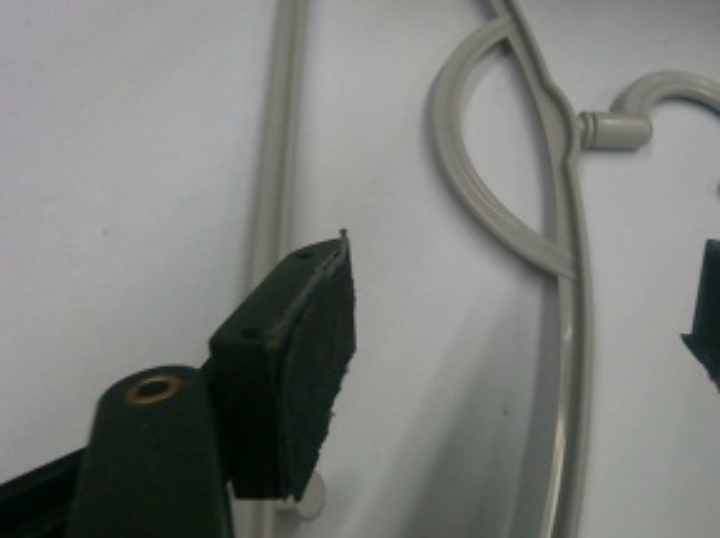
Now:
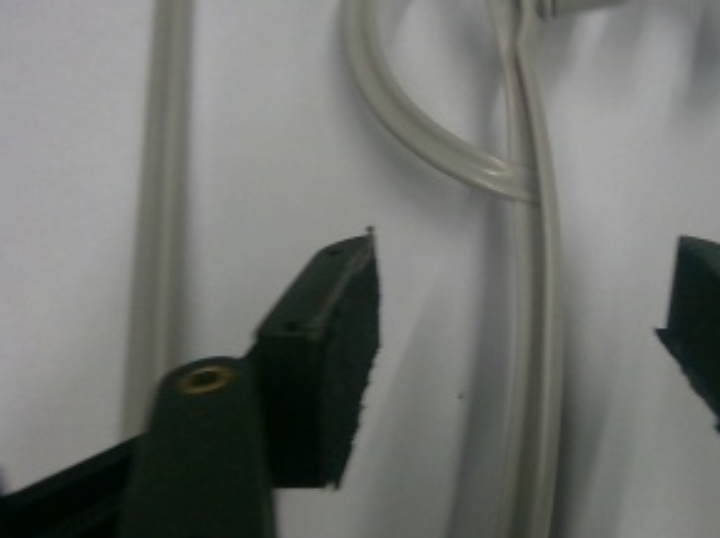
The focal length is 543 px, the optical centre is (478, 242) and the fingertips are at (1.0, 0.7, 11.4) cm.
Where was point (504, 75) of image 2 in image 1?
[555, 183]
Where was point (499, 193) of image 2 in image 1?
[550, 268]
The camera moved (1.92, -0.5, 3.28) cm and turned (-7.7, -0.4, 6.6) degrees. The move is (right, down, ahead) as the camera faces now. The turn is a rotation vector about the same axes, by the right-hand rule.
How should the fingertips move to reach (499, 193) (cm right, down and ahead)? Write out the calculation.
In image 1: (550, 268)
Lens distortion: small
Corrected for the turn = (550, 268) rotated by (7.7, 0.4, -6.6) degrees = (552, 186)
Disparity in x = 552 - 499 = 53 px
Pixels from centre = 552 - 478 = 74 px
Depth = (focal length * move right - pixels from centre * move ahead) / disparity = (543 * 1.92 - 74 * 3.28) / 53 = (1042.56 - 242.72) / 53 = 799.84 / 53 = 15.1 cm
Right of the camera = (x - centre x) * depth / focal length = (499 - 478) * 15.1 / 543 = 0.6 cm
Down from the camera = (y - centre y) * depth / focal length = (193 - 242) * 15.1 / 543 = -1.4 cm
From the fingertips = (right, down, depth) - fingertips = (0.6, -1.4, 15.1) - (1.0, 0.7, 11.4) = (-0.4, -2.1, 3.7) cm
Would the fingertips close on that exact spot? no
